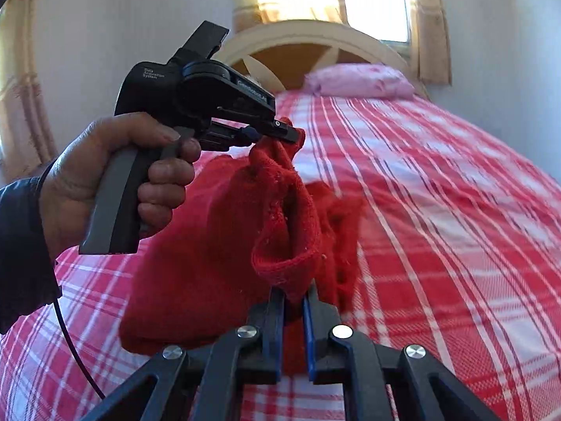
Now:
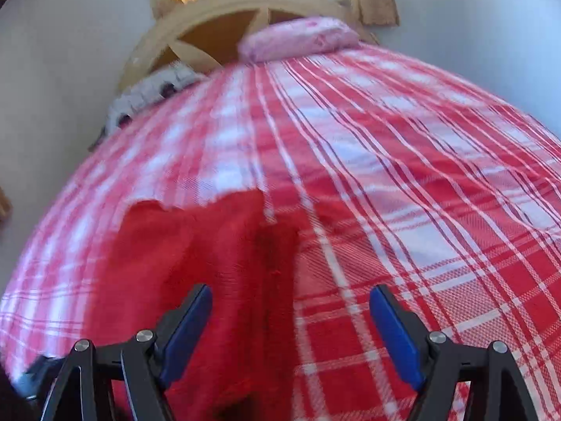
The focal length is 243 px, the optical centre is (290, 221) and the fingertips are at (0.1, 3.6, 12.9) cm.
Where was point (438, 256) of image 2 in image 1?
[457, 234]
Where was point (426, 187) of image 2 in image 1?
[452, 199]
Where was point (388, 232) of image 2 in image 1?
[424, 216]
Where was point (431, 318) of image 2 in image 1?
[452, 263]
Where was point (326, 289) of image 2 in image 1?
[380, 238]
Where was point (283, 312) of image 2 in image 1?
[351, 242]
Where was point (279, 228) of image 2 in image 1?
[346, 202]
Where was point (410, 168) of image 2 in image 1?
[443, 187]
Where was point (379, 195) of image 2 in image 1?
[419, 197]
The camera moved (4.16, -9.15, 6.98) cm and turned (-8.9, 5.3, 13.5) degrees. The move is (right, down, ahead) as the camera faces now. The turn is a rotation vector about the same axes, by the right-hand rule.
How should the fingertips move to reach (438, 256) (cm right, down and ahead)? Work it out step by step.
In image 1: (457, 234)
Lens distortion: too large to triangulate
Depth by eye ≈ 16.9 cm
Right of the camera ≈ 12.0 cm
Down from the camera ≈ 2.8 cm
Offset = (right, down, depth) - fingertips = (12.0, 2.8, 16.9) - (0.1, 3.6, 12.9) = (11.9, -0.8, 4.0) cm
Between the fingers? no
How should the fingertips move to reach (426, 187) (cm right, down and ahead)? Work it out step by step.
In image 1: (452, 199)
Lens distortion: too large to triangulate
Depth by eye ≈ 22.7 cm
Right of the camera ≈ 14.4 cm
Down from the camera ≈ -3.7 cm
Offset = (right, down, depth) - fingertips = (14.4, -3.7, 22.7) - (0.1, 3.6, 12.9) = (14.3, -7.3, 9.8) cm
Between the fingers? no
